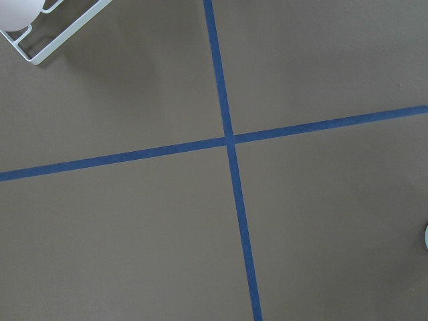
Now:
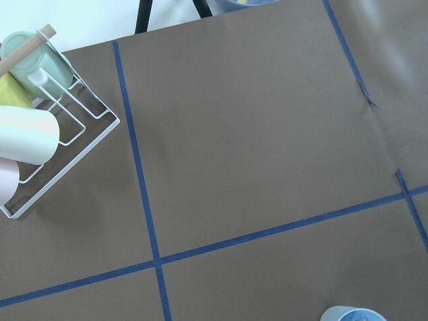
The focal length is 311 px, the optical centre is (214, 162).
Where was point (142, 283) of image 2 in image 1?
[208, 163]
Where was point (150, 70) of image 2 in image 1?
out of view
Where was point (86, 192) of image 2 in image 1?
[135, 38]
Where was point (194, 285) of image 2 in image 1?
[275, 172]
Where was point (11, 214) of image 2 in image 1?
[29, 57]
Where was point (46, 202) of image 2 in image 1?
[78, 46]
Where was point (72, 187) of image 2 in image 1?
[115, 28]
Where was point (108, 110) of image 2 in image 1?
out of view
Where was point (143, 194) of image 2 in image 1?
[214, 49]
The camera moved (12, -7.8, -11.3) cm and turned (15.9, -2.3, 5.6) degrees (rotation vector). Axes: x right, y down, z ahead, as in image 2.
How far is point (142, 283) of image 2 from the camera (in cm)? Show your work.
Match in image 1: (208, 163)
Lens distortion: small
With the camera's turn undone = (208, 163) rotated by (-15.9, 2.3, -5.6) degrees = (225, 252)
Parallax in x = 225 − 142 = 83 px
Pixels from centre = 225 − 214 = 11 px
Depth = (focal length × move right − pixels from centre × move ahead) / parallax = (311 × 12 − 11 × (-11.3)) / 83 = (3732 − (-124.3)) / 83 = 3856.3 / 83 = 46.5 cm
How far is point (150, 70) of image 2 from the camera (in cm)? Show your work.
Match in image 1: out of view, so can't triangulate
Depth by eye ≈ 54.9 cm
